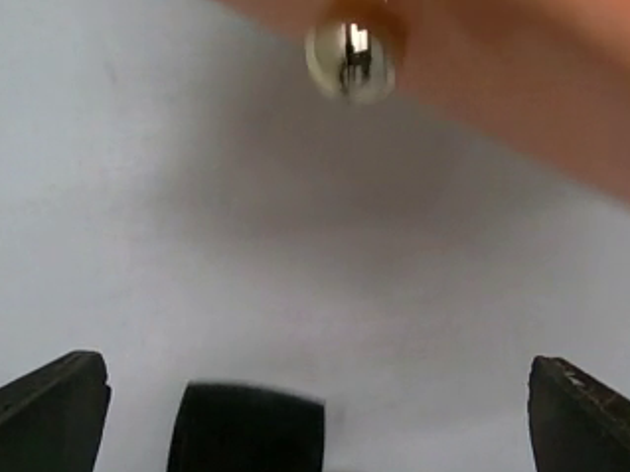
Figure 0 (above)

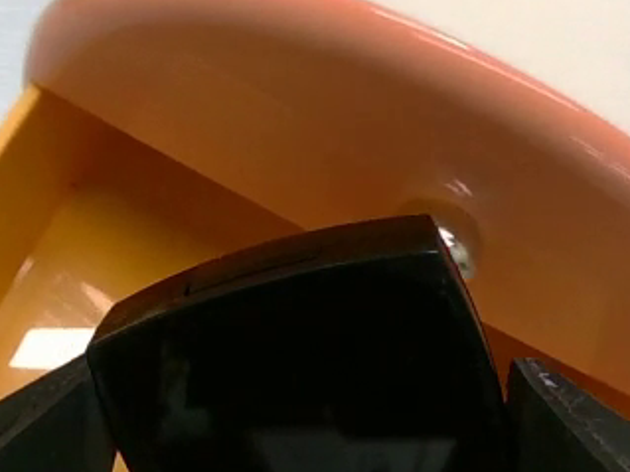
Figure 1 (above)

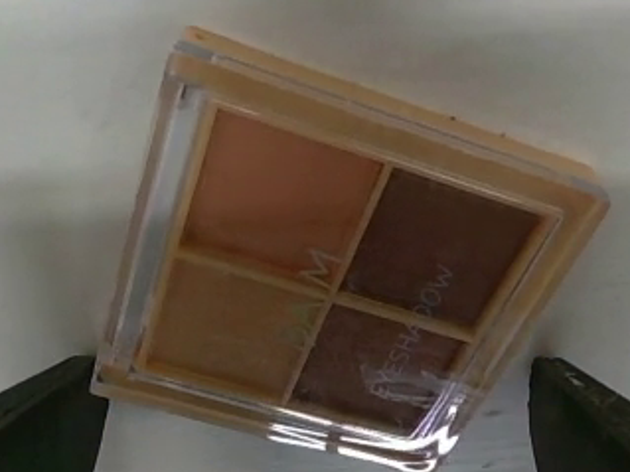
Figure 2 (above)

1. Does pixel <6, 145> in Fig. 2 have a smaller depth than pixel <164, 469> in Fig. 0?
Yes.
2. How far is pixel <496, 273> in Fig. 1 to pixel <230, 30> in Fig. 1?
0.085 meters.
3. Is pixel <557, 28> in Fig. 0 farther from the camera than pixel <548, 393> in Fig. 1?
Yes.
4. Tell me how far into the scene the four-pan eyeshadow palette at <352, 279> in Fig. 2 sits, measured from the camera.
0.125 meters.
